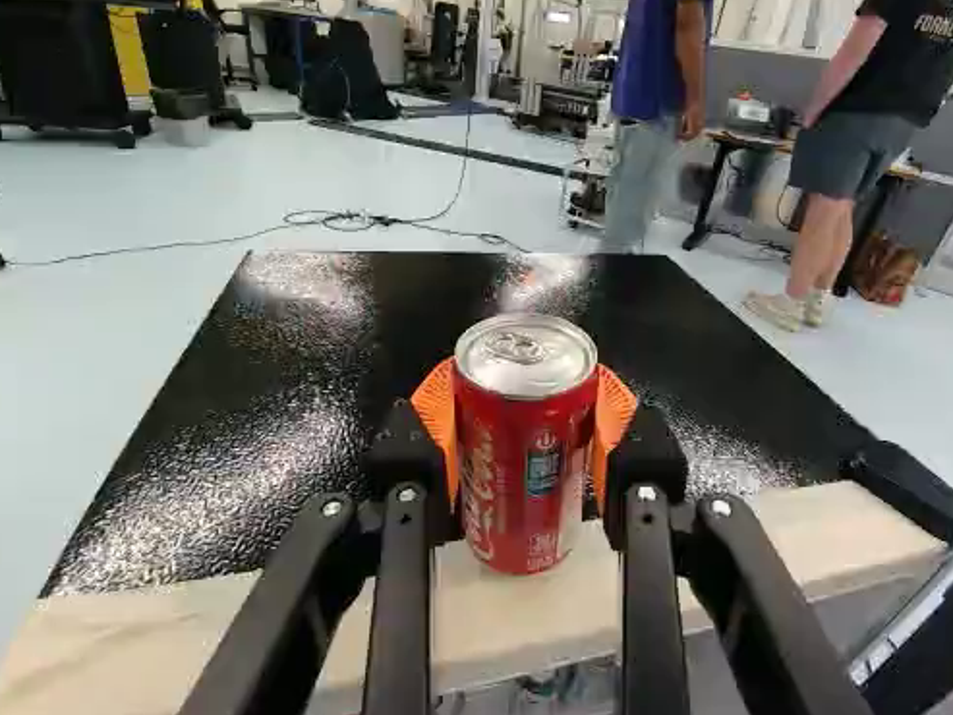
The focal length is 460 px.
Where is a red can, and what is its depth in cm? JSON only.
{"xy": [526, 368], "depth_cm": 17.1}
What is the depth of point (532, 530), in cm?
18.7
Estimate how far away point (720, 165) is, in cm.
276.4
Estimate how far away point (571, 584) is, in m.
0.209
